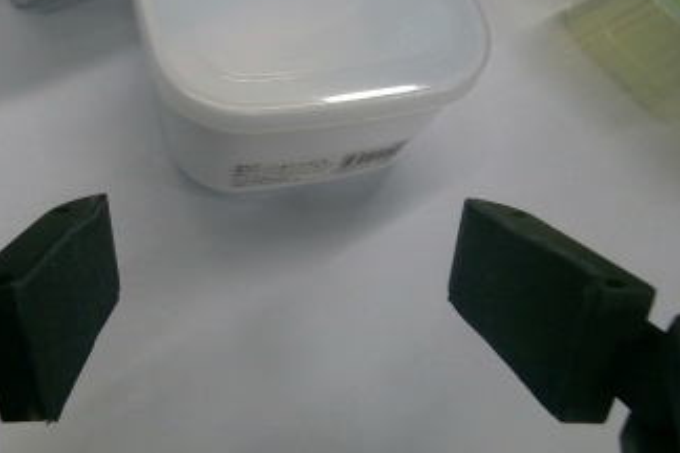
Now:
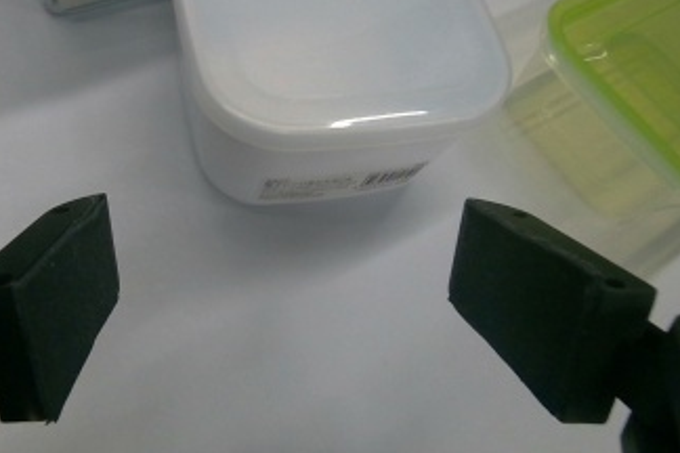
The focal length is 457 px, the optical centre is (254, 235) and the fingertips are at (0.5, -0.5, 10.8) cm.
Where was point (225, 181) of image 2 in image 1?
[196, 169]
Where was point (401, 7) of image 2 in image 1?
out of view
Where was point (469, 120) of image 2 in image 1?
[450, 90]
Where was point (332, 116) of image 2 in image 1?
[299, 94]
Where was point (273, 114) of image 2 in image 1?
[236, 96]
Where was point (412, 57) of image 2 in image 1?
[384, 28]
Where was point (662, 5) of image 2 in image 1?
out of view
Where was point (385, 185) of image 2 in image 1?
[365, 166]
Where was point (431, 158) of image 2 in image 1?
[413, 134]
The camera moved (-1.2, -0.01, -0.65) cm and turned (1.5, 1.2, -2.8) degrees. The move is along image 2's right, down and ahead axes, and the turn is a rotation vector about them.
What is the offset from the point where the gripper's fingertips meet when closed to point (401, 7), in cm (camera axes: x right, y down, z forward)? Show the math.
Same point in image 1: out of view, so can't triangulate
Estimated depth ≈ 16.2 cm
Right of the camera = (x - centre x) * depth / focal length = (401 - 254) * 16.2 / 457 = 5.2 cm
Down from the camera = (y - centre y) * depth / focal length = (7 - 235) * 16.2 / 457 = -8.1 cm
From the fingertips = (right, down, depth) - fingertips = (5.2, -8.1, 16.2) - (0.5, -0.5, 10.8) = (4.7, -7.6, 5.4) cm
Would closing now pinch that exact spot? no
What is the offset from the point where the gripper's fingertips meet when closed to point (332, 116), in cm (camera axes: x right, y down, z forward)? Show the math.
Same point in image 1: (299, 94)
Lens distortion: small
Corrected for the turn = (299, 94) rotated by (-1.5, -1.2, 2.8) degrees = (296, 109)
Parallax in x = 296 - 332 = -36 px
Pixels from centre = 296 - 254 = 42 px
Depth = (focal length * move right - pixels from centre * move ahead) / parallax = (457 * (-1.2) - 42 * (-0.65)) / (-36) = (-548.4 - (-27.3)) / (-36) = -521.1 / (-36) = 14.5 cm
Right of the camera = (x - centre x) * depth / focal length = (332 - 254) * 14.5 / 457 = 2.5 cm
Down from the camera = (y - centre y) * depth / focal length = (116 - 235) * 14.5 / 457 = -3.8 cm
From the fingertips = (right, down, depth) - fingertips = (2.5, -3.8, 14.5) - (0.5, -0.5, 10.8) = (2.0, -3.3, 3.7) cm
Would closing now pinch that exact spot? no
